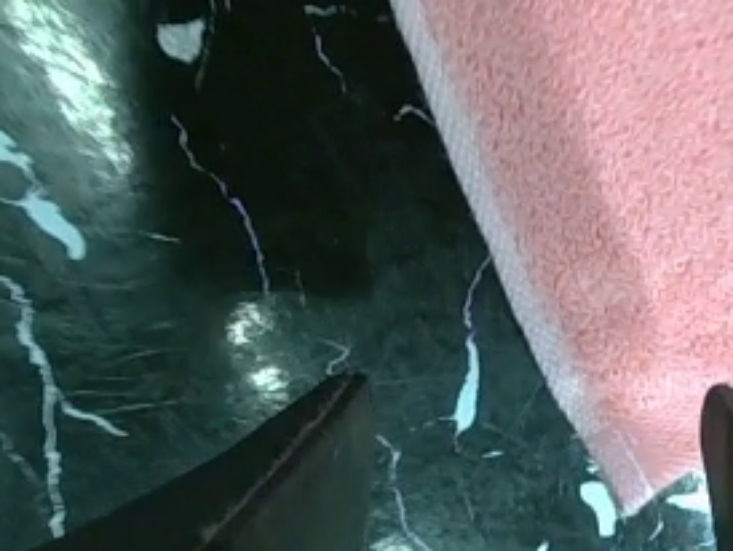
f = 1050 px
[request] Work out how far the point at (92, 1) is from the point at (667, 193). Measure in cm. Roughly is fine. Leave out the unit.
[reply] 8
[request] Please report the distance between the lens and the point at (298, 381). Measure in cm. Roughly is fine. Leave out the unit.
[reply] 17
[request] More than 36 centimeters between the camera and the point at (30, 159)? Write 1 for yes and 0 for no.
[reply] 0
[request] What is the depth value of the point at (667, 193)? Measure in cm. Roughly is fine. Leave out the unit.
[reply] 15
[request] Compute the depth of the point at (290, 143) in camera coordinates. Measure in cm. Roughly is fine. Leave out the unit.
[reply] 16
[request] Based on this photo, what's the distance between the point at (290, 143) and the point at (528, 314)? Measure in cm. Roughly is fine. Leave out the unit.
[reply] 4
[request] how far is the point at (298, 381) from the point at (30, 159) in real life
Measure in cm. Roughly is fine. Leave out the unit.
[reply] 5
